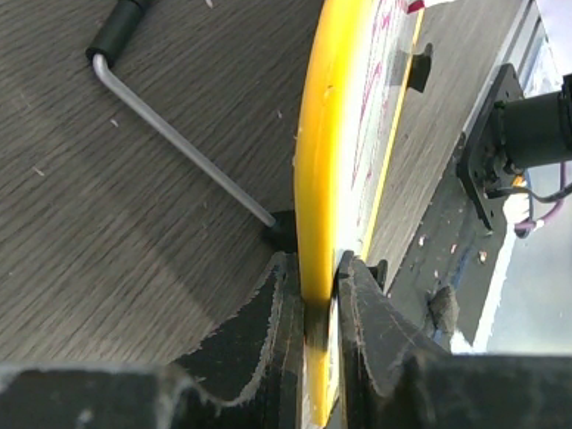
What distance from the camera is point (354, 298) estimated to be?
107 millimetres

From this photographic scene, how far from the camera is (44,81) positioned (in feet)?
0.629

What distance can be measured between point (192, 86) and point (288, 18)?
8.4cm

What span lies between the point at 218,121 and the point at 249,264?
0.206 feet

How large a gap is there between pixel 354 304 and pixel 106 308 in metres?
0.120

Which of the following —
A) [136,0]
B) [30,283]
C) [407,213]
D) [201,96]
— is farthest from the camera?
[407,213]

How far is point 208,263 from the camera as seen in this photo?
0.236 meters

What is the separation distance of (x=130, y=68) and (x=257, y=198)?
78 mm

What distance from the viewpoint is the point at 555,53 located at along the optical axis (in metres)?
0.736

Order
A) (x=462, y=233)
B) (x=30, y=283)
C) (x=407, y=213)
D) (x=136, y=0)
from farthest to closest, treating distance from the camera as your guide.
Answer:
(x=462, y=233) → (x=407, y=213) → (x=136, y=0) → (x=30, y=283)

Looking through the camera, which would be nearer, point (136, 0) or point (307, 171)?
point (307, 171)

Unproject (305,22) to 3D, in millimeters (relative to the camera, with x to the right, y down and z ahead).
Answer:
(11, -103, 308)

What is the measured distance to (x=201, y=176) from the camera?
23.8 cm

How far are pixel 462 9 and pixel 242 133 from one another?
0.334 metres

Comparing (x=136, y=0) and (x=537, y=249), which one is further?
(x=537, y=249)

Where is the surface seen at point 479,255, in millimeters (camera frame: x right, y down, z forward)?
(154, 33, 450)

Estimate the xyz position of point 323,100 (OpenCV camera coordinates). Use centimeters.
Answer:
(0.5, -1.5, 7.4)

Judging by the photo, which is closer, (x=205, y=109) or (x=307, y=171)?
(x=307, y=171)

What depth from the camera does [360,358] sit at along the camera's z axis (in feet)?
0.261

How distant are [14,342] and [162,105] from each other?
0.101 metres

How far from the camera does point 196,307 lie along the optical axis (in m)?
0.228

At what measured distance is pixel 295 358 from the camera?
85 millimetres

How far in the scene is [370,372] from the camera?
73 millimetres
